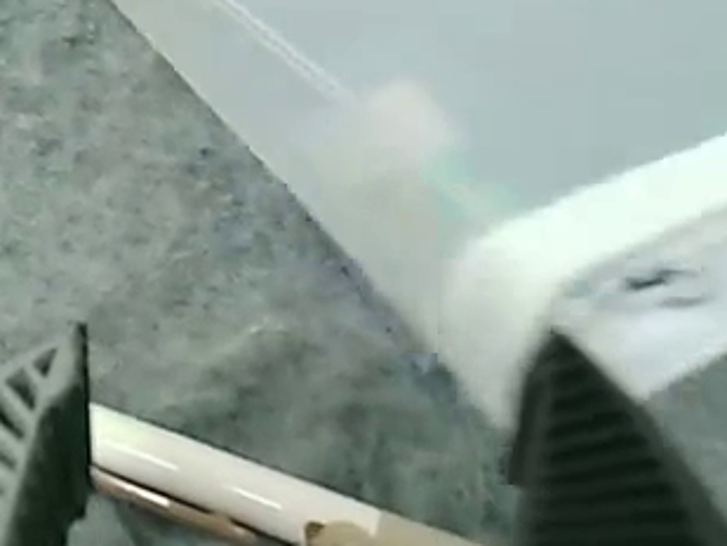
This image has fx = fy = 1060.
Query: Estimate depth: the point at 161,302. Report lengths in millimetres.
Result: 182 mm
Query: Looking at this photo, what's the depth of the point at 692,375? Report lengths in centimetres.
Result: 18.9 cm
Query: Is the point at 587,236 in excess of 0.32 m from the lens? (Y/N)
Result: N
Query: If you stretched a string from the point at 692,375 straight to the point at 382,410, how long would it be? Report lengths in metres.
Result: 0.053 m
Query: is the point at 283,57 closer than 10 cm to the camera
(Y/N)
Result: N
